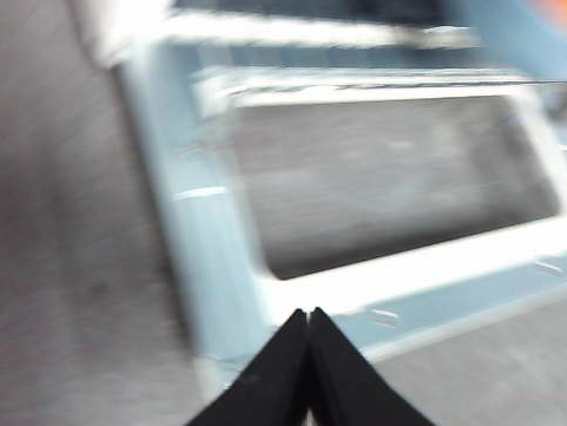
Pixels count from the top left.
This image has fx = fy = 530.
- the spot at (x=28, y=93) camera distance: 268 millimetres
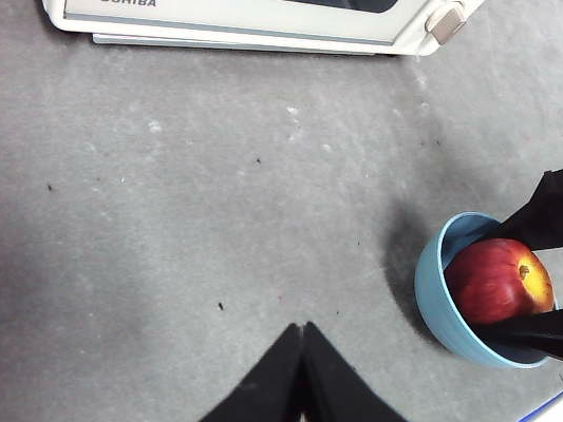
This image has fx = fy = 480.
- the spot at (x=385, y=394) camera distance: 335 millimetres
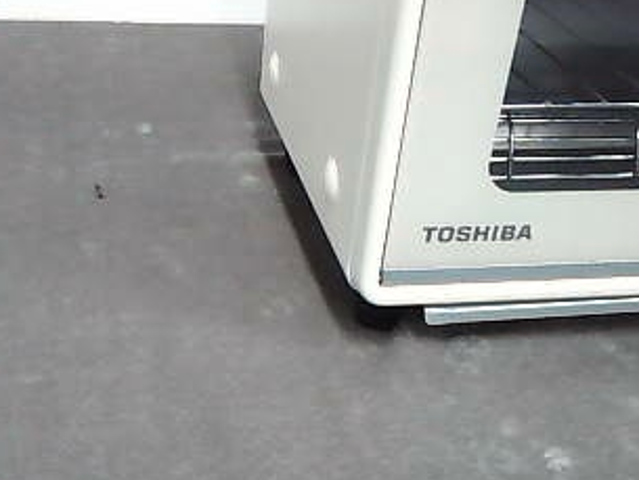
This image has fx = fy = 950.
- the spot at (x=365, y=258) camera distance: 349 millimetres
